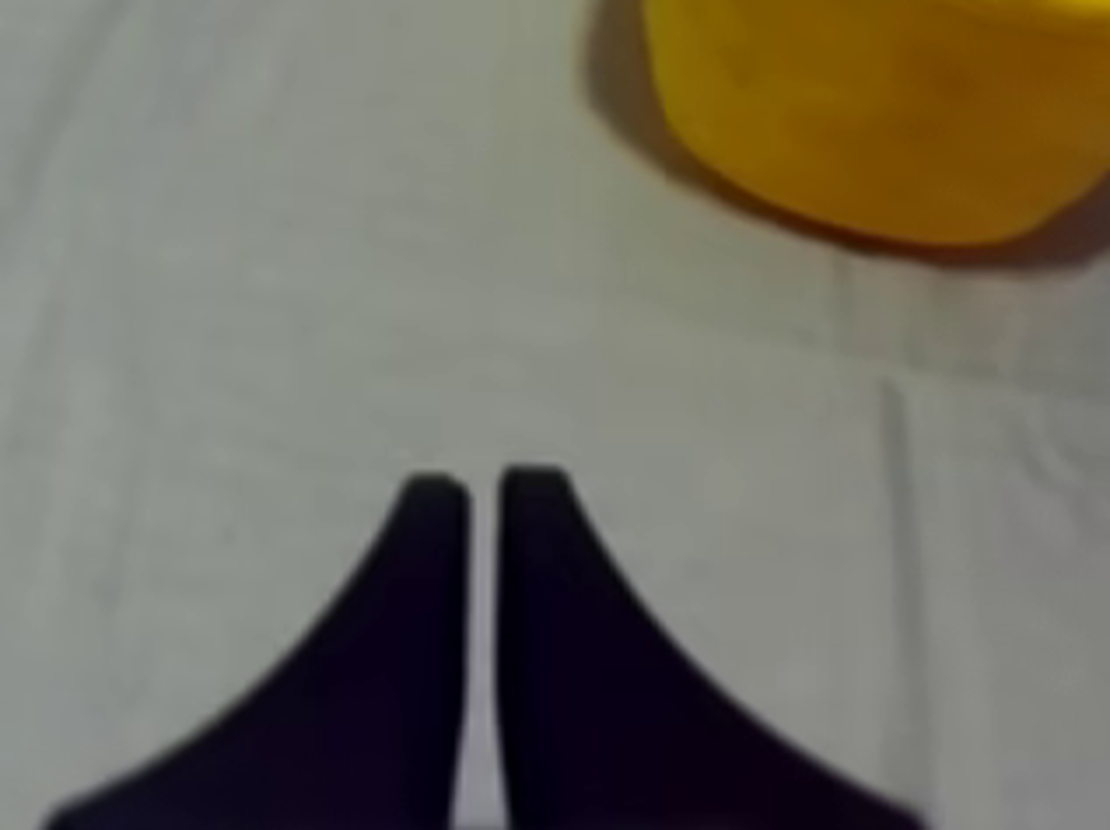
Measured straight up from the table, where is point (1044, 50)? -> approx. 8.7 cm
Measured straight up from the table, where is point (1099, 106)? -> approx. 6.9 cm
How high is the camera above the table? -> approx. 26.1 cm
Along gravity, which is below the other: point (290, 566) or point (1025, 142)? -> point (290, 566)
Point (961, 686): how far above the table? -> approx. 0.0 cm
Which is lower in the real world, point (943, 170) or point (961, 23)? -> point (943, 170)
